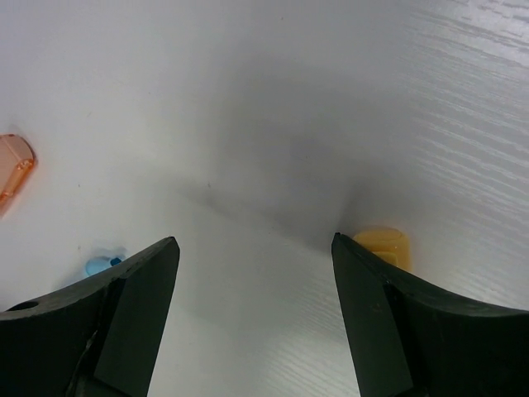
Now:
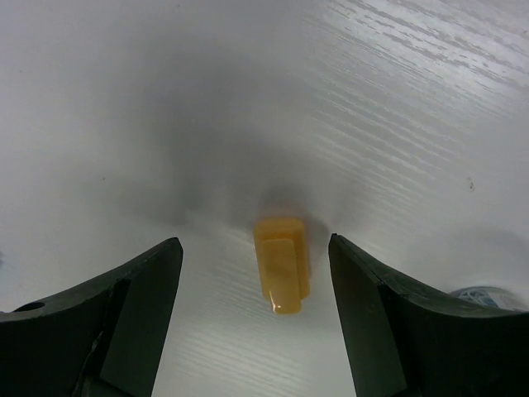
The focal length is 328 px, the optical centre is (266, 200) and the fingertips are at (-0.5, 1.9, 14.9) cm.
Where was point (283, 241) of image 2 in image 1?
[385, 255]
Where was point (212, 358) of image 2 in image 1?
[301, 376]
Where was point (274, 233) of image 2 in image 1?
[373, 246]
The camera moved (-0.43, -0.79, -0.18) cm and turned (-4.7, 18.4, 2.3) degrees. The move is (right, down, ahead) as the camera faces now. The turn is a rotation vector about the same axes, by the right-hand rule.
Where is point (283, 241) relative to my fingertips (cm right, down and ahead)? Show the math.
Same point in image 1: (385, 255)
Lens distortion: small
With the camera's turn undone = (385, 255) rotated by (4.7, -18.4, -2.3) degrees = (276, 223)
Parallax in y = 223 - 241 = -18 px
Pixels from centre = 223 - 200 = 23 px
Depth = (focal length * move down - pixels from centre * move ahead) / parallax = (328 * (-0.79) - 23 * (-0.18)) / (-18) = (-259.12 - (-4.14)) / (-18) = -254.98 / (-18) = 14.2 cm
Right of the camera = (x - centre x) * depth / focal length = (283 - 266) * 14.2 / 328 = 0.7 cm
Down from the camera = (y - centre y) * depth / focal length = (241 - 200) * 14.2 / 328 = 1.8 cm
Offset = (right, down, depth) - fingertips = (0.7, 1.8, 14.2) - (-0.5, 1.9, 14.9) = (1.2, -0.1, -0.7) cm
If I closed now, would that point be between the fingertips? yes
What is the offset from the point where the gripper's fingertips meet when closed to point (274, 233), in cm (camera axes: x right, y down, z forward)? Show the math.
Same point in image 1: (373, 246)
Lens distortion: small
With the camera's turn undone = (373, 246) rotated by (4.7, -18.4, -2.3) degrees = (265, 215)
Parallax in y = 215 - 233 = -18 px
Pixels from centre = 215 - 200 = 15 px
Depth = (focal length * move down - pixels from centre * move ahead) / parallax = (328 * (-0.79) - 15 * (-0.18)) / (-18) = (-259.12 - (-2.7)) / (-18) = -256.42 / (-18) = 14.2 cm
Right of the camera = (x - centre x) * depth / focal length = (274 - 266) * 14.2 / 328 = 0.3 cm
Down from the camera = (y - centre y) * depth / focal length = (233 - 200) * 14.2 / 328 = 1.4 cm
Offset = (right, down, depth) - fingertips = (0.3, 1.4, 14.2) - (-0.5, 1.9, 14.9) = (0.8, -0.5, -0.7) cm
If I closed now, would that point be between the fingertips? yes
